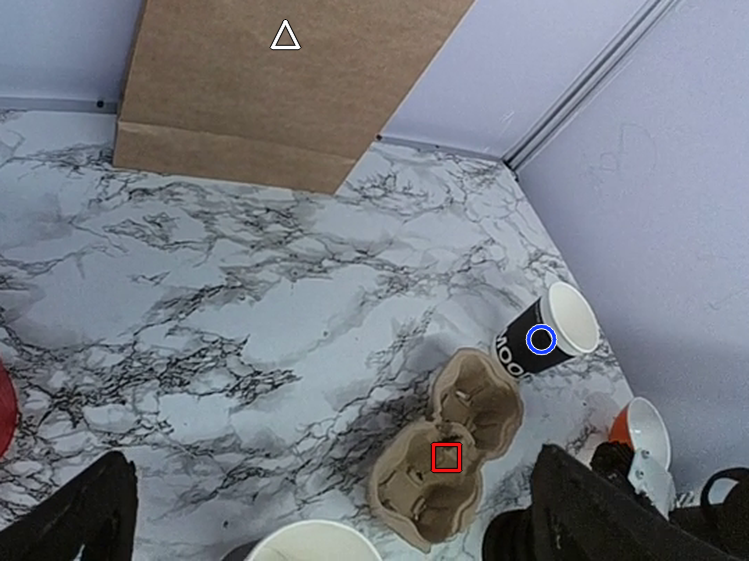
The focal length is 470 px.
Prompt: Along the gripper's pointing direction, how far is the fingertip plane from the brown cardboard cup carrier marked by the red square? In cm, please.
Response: Looks like 19.3 cm.

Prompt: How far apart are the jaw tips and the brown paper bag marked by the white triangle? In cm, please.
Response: Estimated at 34.4 cm.

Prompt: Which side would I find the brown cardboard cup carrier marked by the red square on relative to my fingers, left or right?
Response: The answer is right.

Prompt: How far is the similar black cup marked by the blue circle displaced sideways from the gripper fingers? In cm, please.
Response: Just about 22.3 cm right.

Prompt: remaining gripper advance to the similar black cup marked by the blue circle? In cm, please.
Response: The similar black cup marked by the blue circle: 30.6 cm.

